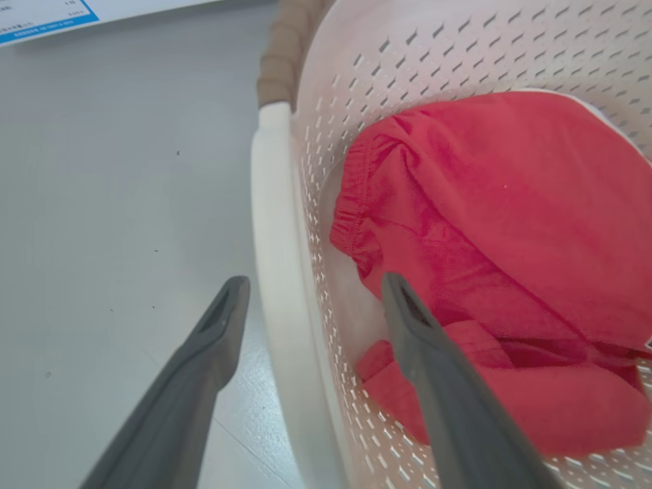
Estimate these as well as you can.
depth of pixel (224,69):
25.1 cm
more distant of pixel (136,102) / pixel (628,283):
pixel (136,102)
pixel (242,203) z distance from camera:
24.1 cm
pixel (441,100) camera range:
20.4 cm
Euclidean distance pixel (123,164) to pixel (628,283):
32.0 cm
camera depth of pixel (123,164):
23.6 cm
